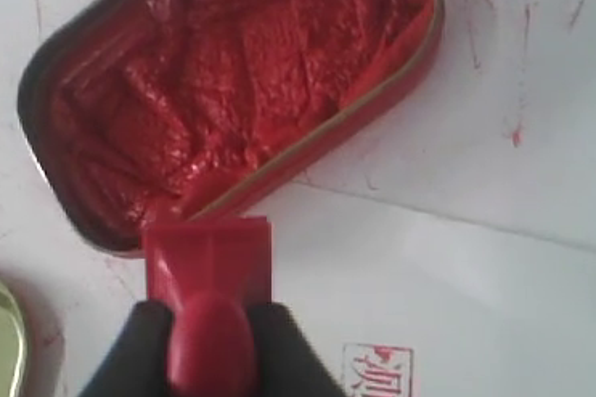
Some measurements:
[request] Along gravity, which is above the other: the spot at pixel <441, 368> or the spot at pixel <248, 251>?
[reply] It's the spot at pixel <248, 251>.
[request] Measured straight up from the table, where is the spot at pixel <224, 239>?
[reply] Its height is 120 millimeters.
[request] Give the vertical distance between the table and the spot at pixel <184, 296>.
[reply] It's 124 millimeters up.
